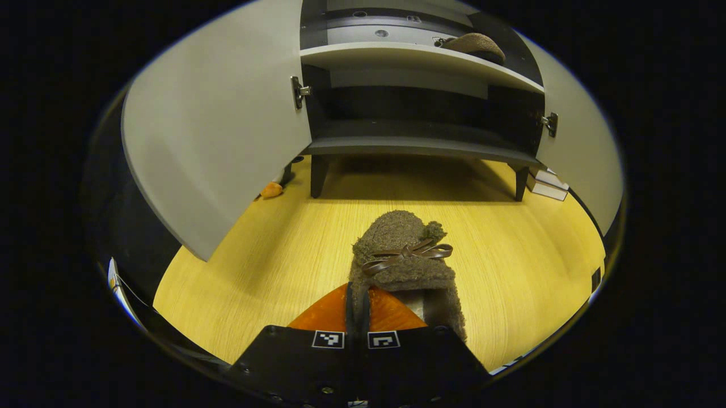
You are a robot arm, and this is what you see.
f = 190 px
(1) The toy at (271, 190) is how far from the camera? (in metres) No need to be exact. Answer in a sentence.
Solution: The toy at (271, 190) lies at roughly 0.38 m from the camera.
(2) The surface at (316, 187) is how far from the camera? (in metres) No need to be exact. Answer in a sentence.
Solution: The surface at (316, 187) lies at roughly 0.37 m from the camera.
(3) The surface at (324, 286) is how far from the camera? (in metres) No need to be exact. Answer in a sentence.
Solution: The surface at (324, 286) lies at roughly 0.22 m from the camera.
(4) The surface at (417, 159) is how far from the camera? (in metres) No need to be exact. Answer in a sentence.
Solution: The surface at (417, 159) lies at roughly 0.47 m from the camera.
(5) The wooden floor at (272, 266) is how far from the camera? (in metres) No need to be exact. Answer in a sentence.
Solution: The wooden floor at (272, 266) lies at roughly 0.25 m from the camera.
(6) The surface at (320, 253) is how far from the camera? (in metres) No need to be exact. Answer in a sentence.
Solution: The surface at (320, 253) lies at roughly 0.27 m from the camera.
